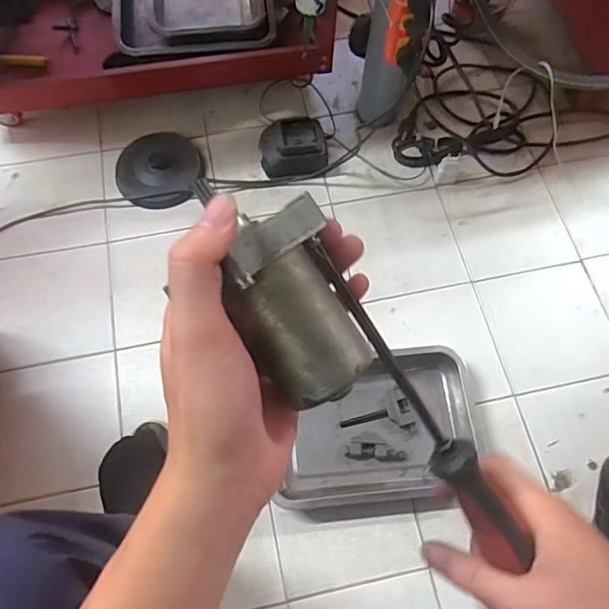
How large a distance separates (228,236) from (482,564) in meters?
0.230

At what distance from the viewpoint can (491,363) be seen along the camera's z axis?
81.6 centimetres

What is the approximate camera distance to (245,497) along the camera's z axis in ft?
0.744

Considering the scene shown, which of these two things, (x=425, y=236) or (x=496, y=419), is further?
(x=425, y=236)

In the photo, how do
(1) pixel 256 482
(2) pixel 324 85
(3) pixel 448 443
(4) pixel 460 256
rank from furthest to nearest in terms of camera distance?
(2) pixel 324 85 → (4) pixel 460 256 → (3) pixel 448 443 → (1) pixel 256 482

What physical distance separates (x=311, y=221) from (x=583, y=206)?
84.4 centimetres

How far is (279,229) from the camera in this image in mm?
229

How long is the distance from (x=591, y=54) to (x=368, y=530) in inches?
39.06

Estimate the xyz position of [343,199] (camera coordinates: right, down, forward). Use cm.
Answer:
(7.0, -18.7, 91.6)

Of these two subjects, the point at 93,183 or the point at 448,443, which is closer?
the point at 448,443

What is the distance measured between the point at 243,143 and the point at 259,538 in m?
0.673

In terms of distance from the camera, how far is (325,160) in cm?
90.8

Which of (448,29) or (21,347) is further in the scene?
(448,29)

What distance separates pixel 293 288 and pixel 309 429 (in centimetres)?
56.5

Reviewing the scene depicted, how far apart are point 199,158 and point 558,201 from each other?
64.9 cm

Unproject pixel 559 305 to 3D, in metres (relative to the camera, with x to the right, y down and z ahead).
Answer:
(0.427, 0.002, 0.857)

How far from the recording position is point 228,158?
3.084 feet

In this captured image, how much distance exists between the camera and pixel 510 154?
95.5 cm

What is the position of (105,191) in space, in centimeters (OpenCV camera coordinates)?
(-35.2, -20.1, 90.7)

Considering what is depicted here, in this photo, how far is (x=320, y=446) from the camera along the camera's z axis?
750 mm

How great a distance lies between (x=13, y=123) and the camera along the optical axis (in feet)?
3.041

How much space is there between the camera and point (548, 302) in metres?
0.858

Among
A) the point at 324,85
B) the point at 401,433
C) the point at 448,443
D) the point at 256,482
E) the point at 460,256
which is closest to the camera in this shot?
the point at 256,482
